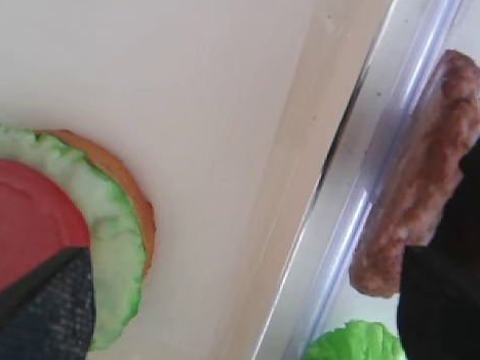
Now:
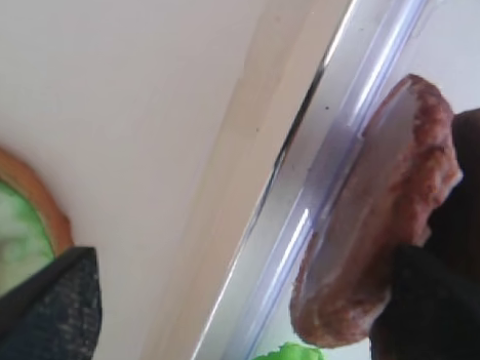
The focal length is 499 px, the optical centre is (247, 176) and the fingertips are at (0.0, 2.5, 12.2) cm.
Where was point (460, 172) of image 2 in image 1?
out of view
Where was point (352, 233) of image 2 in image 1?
[393, 184]
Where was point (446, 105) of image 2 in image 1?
[477, 68]
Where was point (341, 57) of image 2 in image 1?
[388, 47]
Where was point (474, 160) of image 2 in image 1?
out of view
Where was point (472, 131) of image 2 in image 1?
out of view
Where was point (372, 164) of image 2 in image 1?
[415, 130]
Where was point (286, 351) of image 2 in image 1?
[352, 327]
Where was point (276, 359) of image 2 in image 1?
[342, 335]
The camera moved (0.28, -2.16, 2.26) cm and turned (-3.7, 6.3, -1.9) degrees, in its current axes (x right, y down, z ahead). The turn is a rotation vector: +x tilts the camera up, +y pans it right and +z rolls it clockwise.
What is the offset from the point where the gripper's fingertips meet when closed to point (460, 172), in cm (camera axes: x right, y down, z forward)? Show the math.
Match in image 1: out of view, so can't triangulate
Depth by eye ≈ 12.4 cm
Right of the camera = (x − centre x) × depth / focal length = (460 − 247) × 12.4 / 499 = 5.3 cm
Down from the camera = (y − centre y) × depth / focal length = (172 − 176) × 12.4 / 499 = -0.1 cm
From the fingertips = (right, down, depth) − fingertips = (5.3, -0.1, 12.4) − (0.0, 2.5, 12.2) = (5.3, -2.6, 0.2) cm
Between the fingers? no
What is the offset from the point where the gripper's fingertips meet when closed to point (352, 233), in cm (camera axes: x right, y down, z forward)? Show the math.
Match in image 1: (393, 184)
Lens distortion: small
Corrected for the turn = (393, 184) rotated by (3.7, -6.3, 1.9) degrees = (335, 156)
Parallax in y = 156 − 233 = -77 px
Pixels from centre = 156 − 176 = -20 px
Depth = (focal length × move down − pixels from centre × move ahead) / parallax = (499 × (-2.16) − (-20) × 2.26) / (-77) = (-1077.84 − (-45.2)) / (-77) = -1032.64 / (-77) = 13.4 cm
Right of the camera = (x − centre x) × depth / focal length = (352 − 247) × 13.4 / 499 = 2.8 cm
Down from the camera = (y − centre y) × depth / focal length = (233 − 176) × 13.4 / 499 = 1.5 cm
From the fingertips = (right, down, depth) − fingertips = (2.8, 1.5, 13.4) − (0.0, 2.5, 12.2) = (2.8, -1.0, 1.2) cm
Between the fingers? maybe
